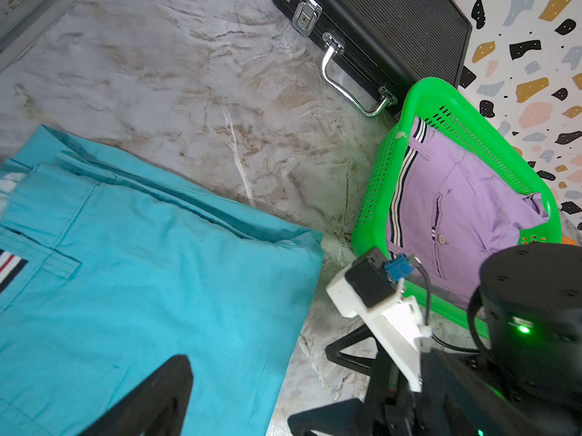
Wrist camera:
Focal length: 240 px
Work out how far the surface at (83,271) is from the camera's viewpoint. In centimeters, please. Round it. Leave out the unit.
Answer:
21
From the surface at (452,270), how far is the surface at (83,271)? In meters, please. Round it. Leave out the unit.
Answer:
0.41
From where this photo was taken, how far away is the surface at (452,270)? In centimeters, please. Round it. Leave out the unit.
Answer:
33
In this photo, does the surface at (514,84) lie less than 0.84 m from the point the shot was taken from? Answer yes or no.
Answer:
Yes
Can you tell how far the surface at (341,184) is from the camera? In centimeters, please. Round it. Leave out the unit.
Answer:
34
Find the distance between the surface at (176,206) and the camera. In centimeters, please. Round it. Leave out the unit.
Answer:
25
